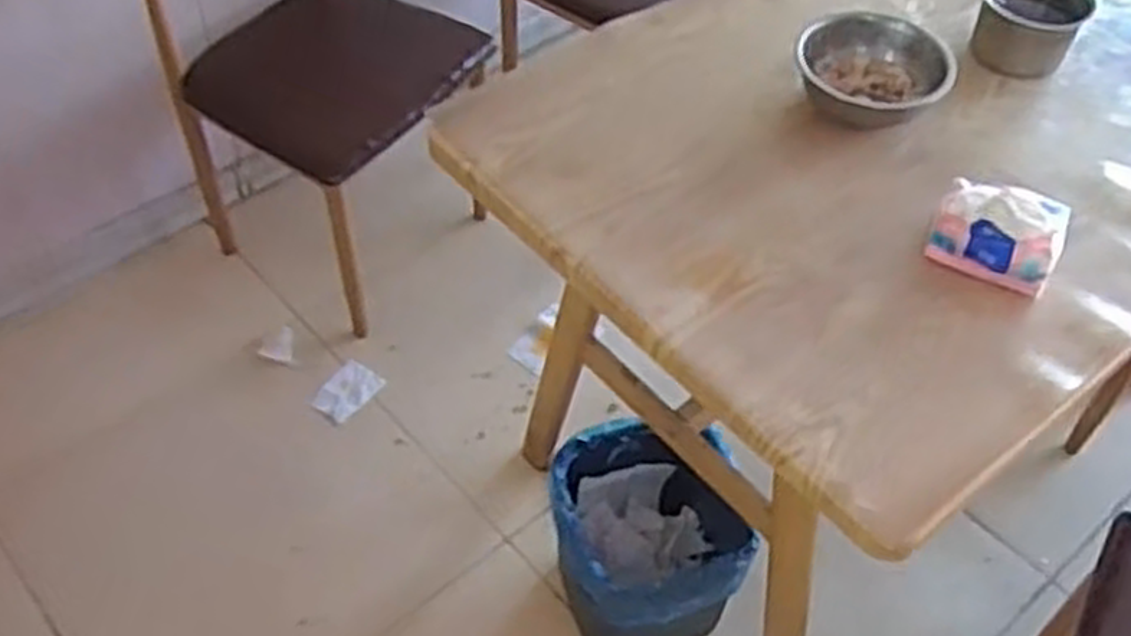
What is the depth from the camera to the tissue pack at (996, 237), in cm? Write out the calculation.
Opposite edges: (937, 211), (1061, 254)
Actual size across the line of sight ≈ 13.4 cm
Size in pixels = √((1061 - 937)² + (254 - 211)²) = 131 px
Focal length ≈ 1090 px
Distance from the camera = focal length × actual size / size in pixels = 1090 × 13.4 / 131 = 111.5 cm
